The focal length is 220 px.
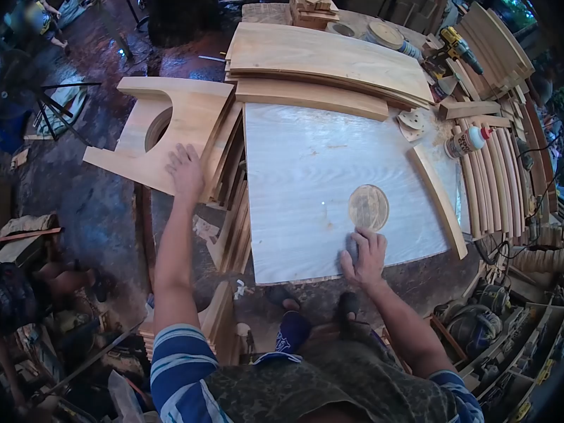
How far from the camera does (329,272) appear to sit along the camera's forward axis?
480 mm

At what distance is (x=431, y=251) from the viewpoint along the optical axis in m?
0.512

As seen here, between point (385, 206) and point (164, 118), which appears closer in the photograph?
point (385, 206)

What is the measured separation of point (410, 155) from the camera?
53.4 cm

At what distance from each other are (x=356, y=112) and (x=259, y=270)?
1.507 feet

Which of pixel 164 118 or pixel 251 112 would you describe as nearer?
pixel 251 112

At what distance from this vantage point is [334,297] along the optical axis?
1.249 meters

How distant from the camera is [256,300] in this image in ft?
4.091

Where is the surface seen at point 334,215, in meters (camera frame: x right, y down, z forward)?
(0.121, 0.009, 0.492)

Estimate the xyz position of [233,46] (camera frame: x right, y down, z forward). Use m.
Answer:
(-0.115, -0.401, 0.408)

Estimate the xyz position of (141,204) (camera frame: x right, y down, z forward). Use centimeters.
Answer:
(-101.6, -4.7, 133.2)

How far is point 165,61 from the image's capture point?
1.393 m

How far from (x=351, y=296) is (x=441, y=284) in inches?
38.24

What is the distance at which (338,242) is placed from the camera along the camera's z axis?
48.5cm

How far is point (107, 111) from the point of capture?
1.336 m

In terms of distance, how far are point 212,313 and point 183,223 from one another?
670 mm

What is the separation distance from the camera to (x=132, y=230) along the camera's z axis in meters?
1.201

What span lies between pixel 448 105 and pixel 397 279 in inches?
46.20

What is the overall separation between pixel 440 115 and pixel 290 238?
66.2 cm

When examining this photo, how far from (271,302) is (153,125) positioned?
1105 mm
